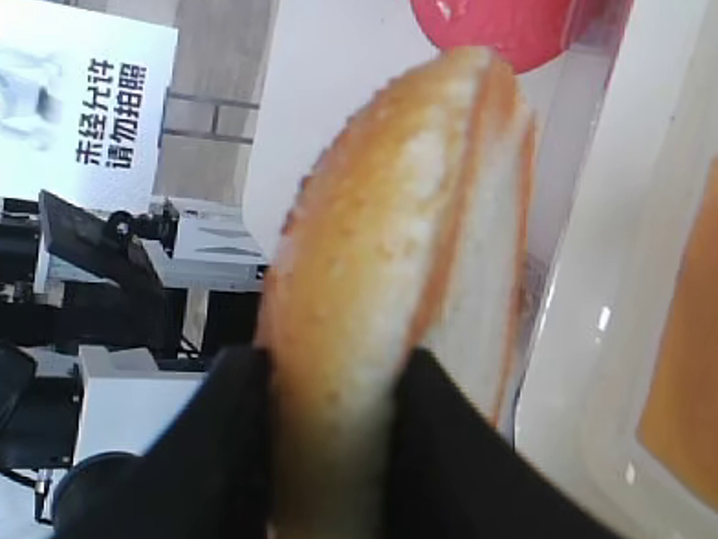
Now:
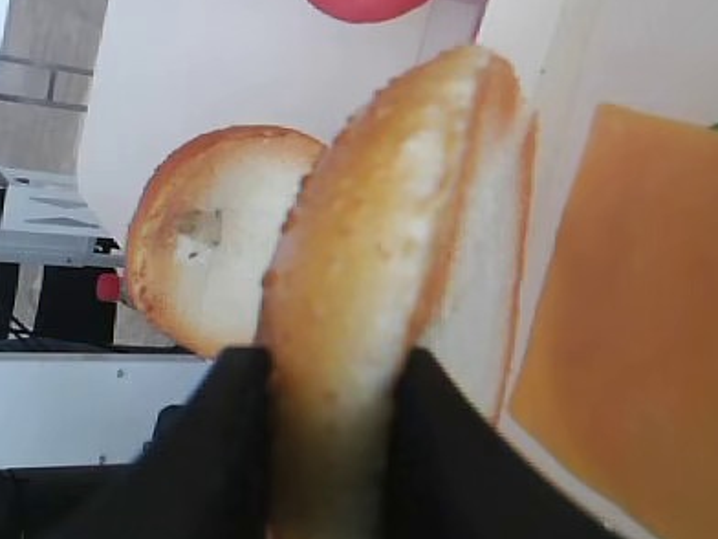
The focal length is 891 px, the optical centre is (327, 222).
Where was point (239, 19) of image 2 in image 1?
[388, 66]
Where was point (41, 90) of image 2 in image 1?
[206, 124]
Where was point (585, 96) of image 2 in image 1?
[713, 141]
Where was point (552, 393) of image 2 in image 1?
[676, 421]
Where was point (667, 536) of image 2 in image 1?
out of view
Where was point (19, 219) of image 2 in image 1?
[189, 248]
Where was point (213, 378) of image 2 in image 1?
on the gripper
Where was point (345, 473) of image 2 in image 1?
moved
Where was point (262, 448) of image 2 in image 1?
on the gripper
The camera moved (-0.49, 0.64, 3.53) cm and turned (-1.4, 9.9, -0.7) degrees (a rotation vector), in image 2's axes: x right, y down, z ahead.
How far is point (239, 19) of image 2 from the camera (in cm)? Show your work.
Same point in image 1: (388, 66)
Lens distortion: small
Without the rotation = (388, 66) rotated by (1.4, -9.9, 0.7) degrees = (236, 43)
Disparity in y = 43 - 19 = 24 px
Pixels from centre = 43 - 222 = -179 px
Depth = (focal length × move down - pixels from centre × move ahead) / disparity = (891 × 0.64 - (-179) × 3.53) / 24 = (570.24 - (-631.87)) / 24 = 1202.11 / 24 = 50.1 cm
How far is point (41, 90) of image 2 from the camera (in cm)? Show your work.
Same point in image 1: (206, 124)
Lens distortion: small
Without the rotation = (206, 124) rotated by (1.4, -9.9, 0.7) degrees = (45, 95)
Disparity in y = 95 - 90 = 5 px, too small to triangulate
Estimated depth ≈ 309.3 cm
